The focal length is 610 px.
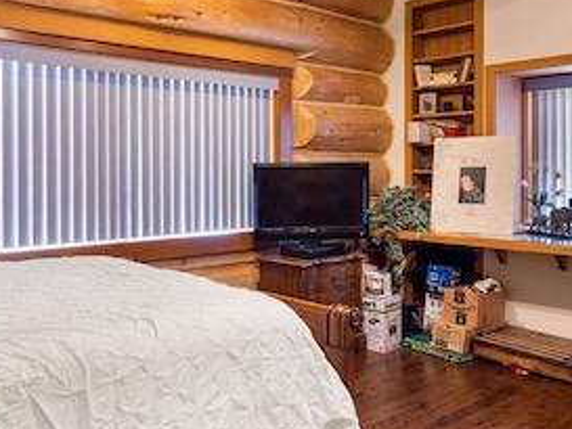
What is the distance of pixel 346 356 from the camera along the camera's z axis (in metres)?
2.38

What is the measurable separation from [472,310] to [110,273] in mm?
2550

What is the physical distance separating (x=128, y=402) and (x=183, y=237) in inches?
89.0

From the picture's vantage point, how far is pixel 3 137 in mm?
3124

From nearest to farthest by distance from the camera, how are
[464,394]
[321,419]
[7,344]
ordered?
[7,344]
[321,419]
[464,394]

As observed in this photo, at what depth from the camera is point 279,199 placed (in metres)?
4.14

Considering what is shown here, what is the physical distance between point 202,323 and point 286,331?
31 centimetres

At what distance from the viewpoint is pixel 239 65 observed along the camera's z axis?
4.00 metres

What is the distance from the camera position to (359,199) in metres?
4.24

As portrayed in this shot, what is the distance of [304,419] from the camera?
200cm

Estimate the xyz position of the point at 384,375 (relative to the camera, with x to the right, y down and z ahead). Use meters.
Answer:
(0.57, 0.95, 3.75)

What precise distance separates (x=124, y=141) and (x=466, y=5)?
2.81 meters

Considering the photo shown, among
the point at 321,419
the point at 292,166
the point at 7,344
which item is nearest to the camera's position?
the point at 7,344

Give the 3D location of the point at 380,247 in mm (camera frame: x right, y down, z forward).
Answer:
(681, 238, 4581)

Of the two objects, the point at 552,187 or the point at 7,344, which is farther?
the point at 552,187

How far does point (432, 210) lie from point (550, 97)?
46.9 inches

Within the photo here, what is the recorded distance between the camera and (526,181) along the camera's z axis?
4.65 meters

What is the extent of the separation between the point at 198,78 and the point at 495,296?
8.16 ft

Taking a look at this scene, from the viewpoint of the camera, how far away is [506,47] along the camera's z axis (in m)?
4.33

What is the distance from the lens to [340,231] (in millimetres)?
4205

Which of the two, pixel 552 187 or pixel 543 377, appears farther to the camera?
pixel 552 187

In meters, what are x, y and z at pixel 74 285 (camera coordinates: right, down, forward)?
(-0.80, 0.27, 2.28)

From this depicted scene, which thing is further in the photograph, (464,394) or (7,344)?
(464,394)
